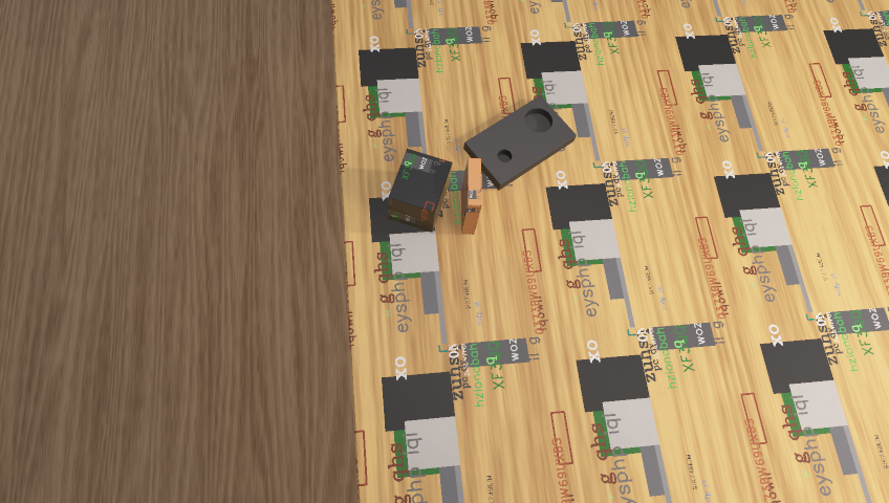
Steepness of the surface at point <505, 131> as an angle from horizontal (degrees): 0 degrees
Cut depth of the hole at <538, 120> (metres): 0.012 m
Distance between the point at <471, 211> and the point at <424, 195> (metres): 0.054 m
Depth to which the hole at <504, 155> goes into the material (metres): 0.012 m
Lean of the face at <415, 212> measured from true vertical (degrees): 1 degree
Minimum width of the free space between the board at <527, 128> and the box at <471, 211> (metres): 0.024 m
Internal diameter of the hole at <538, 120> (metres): 0.034 m
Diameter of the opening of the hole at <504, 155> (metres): 0.018 m
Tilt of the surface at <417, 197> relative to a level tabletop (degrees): 0 degrees
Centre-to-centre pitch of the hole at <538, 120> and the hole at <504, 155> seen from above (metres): 0.066 m
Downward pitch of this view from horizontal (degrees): 68 degrees
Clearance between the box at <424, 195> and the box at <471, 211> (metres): 0.016 m
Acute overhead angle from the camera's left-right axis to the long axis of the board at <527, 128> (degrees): 37 degrees
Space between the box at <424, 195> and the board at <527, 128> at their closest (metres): 0.044 m
